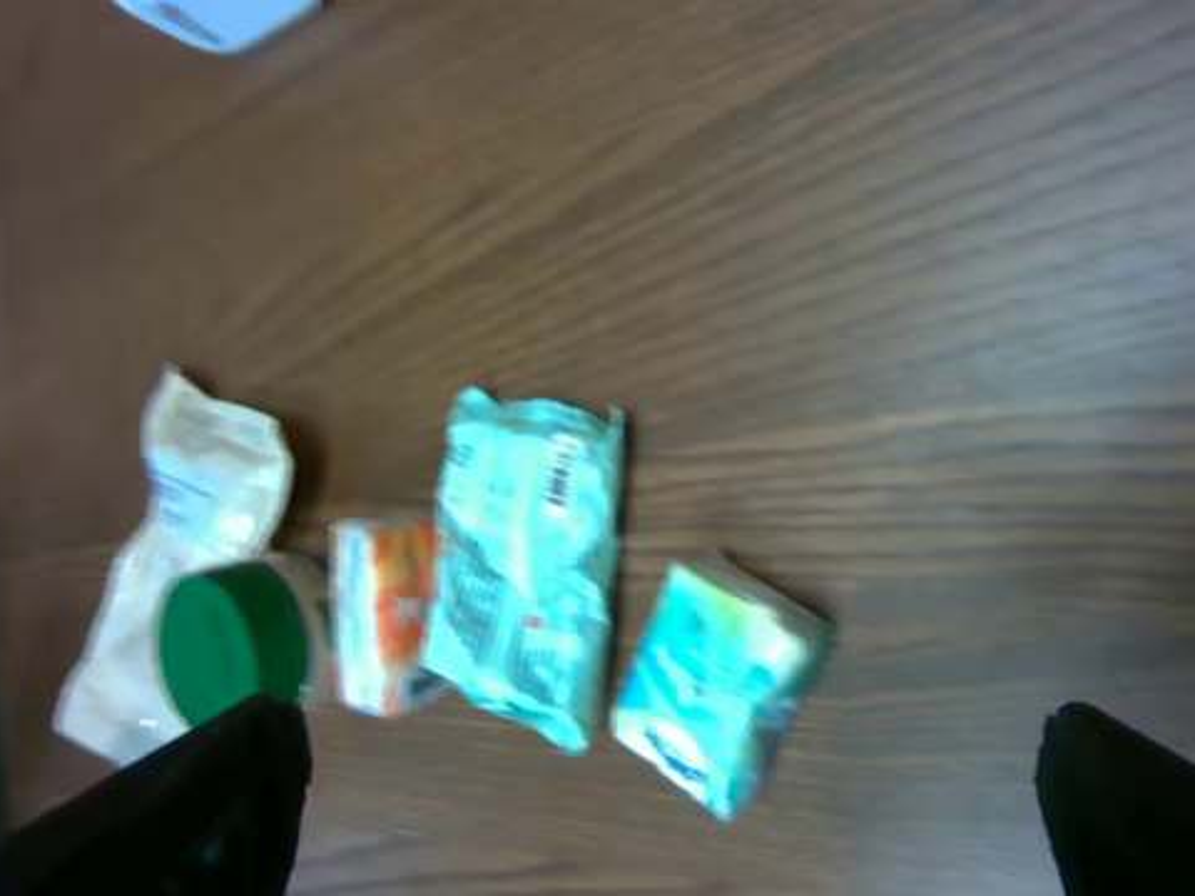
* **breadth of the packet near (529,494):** 6.9 cm
